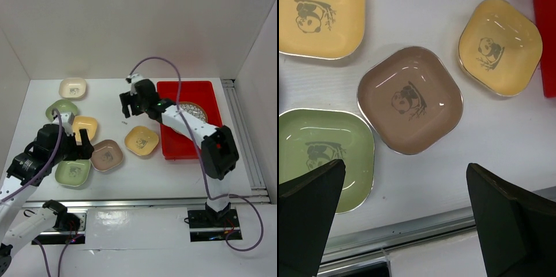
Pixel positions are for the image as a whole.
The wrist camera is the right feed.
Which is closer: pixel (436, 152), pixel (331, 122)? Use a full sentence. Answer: From the camera's viewpoint, the closer of pixel (436, 152) and pixel (331, 122) is pixel (331, 122).
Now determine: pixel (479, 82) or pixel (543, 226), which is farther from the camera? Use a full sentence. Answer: Of pixel (479, 82) and pixel (543, 226), the more distant from the viewpoint is pixel (479, 82).
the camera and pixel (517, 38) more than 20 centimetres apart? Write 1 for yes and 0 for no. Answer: 1
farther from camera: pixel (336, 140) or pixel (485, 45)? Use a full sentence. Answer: Of the pair pixel (336, 140) and pixel (485, 45), the one farther out is pixel (485, 45).
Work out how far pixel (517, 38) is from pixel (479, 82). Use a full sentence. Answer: The segment joining pixel (517, 38) and pixel (479, 82) has a length of 11.8 centimetres.
